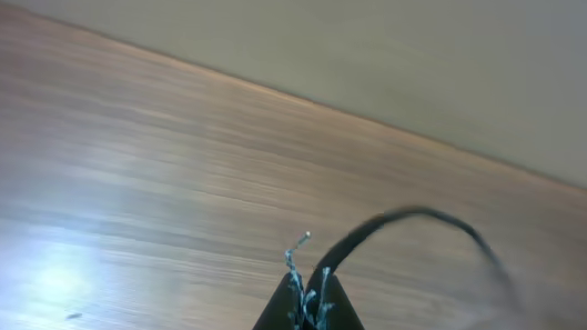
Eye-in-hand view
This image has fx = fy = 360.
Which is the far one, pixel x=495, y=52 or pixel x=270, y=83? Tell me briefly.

I'd go with pixel x=270, y=83.

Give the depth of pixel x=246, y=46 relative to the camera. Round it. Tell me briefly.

Roughly 47 centimeters from the viewpoint.

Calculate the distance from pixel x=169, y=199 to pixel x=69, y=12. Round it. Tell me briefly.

About 29 centimeters, straight-line.

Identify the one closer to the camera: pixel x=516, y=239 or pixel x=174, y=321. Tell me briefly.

Going with pixel x=174, y=321.

